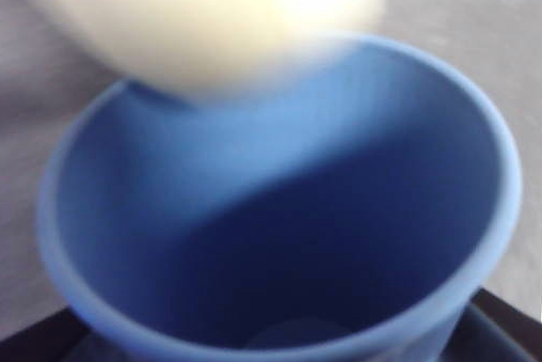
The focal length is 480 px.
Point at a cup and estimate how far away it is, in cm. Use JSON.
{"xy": [285, 246], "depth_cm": 14.3}
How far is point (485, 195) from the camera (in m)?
0.079
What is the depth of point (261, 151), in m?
0.121
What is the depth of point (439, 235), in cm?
10.3
